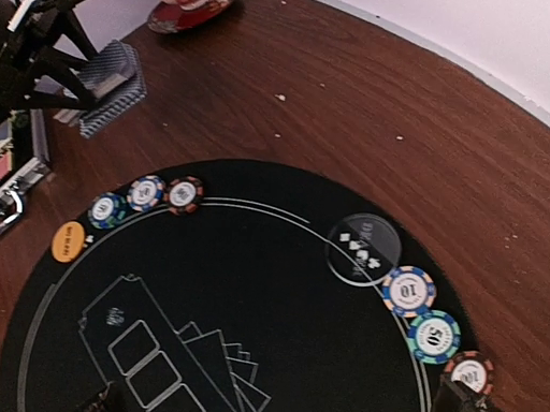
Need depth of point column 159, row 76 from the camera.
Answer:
Roughly 469 millimeters.
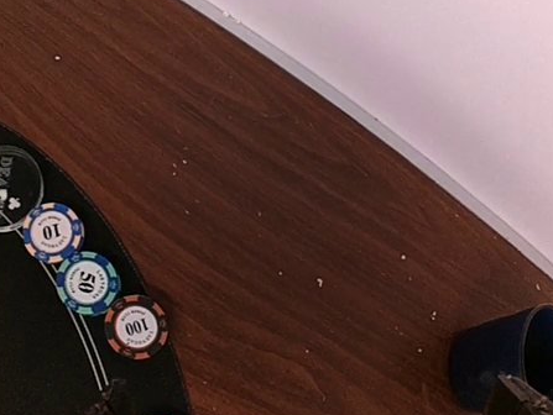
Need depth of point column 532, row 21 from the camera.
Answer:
Roughly 258 millimeters.
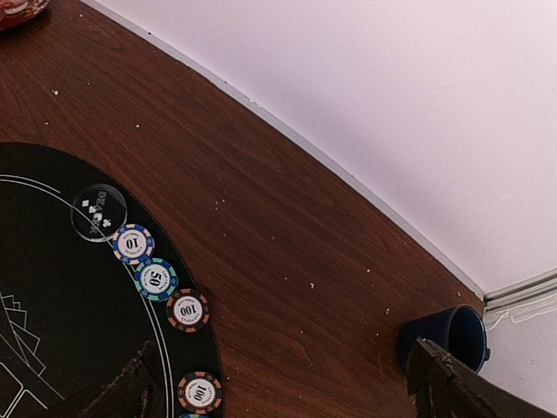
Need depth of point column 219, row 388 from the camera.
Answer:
Roughly 224 millimeters.
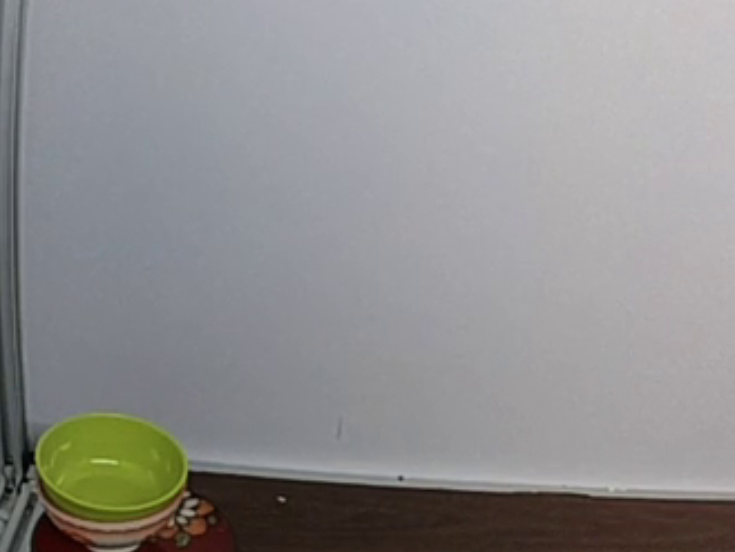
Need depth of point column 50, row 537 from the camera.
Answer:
Roughly 499 millimeters.
